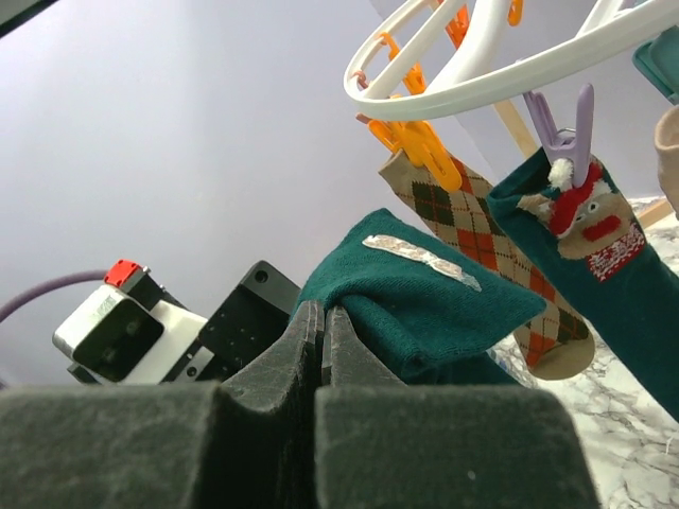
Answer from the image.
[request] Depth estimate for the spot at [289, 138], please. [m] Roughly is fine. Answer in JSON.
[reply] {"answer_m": 0.86}
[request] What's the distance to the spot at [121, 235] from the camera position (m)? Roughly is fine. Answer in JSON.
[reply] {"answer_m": 0.78}
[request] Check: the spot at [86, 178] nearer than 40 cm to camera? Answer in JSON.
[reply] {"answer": false}
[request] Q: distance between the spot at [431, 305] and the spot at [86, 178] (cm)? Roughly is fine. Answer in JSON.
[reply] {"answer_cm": 80}
